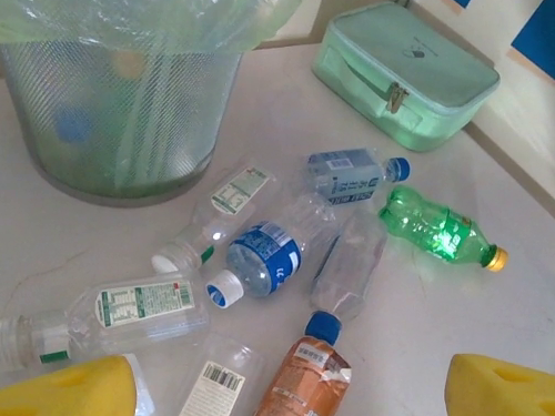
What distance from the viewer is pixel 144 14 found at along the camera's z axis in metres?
0.287

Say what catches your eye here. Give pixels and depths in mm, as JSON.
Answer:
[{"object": "table", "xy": [548, 328], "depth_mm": 525}, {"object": "lined bin", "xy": [117, 105], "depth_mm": 362}, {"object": "green bottle", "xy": [437, 229], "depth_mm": 514}]

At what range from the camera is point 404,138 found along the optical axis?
0.672 m

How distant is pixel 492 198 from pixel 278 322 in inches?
16.54

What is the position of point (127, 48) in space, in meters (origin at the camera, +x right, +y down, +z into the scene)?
(-0.106, -0.112, 0.308)

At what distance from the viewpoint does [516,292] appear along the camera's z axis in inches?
21.63

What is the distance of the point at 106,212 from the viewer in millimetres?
464

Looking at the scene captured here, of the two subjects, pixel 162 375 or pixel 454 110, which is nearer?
pixel 162 375

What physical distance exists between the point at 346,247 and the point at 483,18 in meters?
0.565

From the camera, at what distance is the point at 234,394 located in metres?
0.325

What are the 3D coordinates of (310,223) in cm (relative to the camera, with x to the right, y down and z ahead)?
(3.4, 1.6, 45.9)

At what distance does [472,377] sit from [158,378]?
1.119 feet

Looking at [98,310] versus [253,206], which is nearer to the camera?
[98,310]

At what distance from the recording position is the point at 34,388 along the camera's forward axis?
0.076 m

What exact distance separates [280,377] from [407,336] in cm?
17.8

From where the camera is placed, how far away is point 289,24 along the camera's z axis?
0.780 m

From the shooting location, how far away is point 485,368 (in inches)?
3.14

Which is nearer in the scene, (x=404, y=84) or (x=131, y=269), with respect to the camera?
(x=131, y=269)
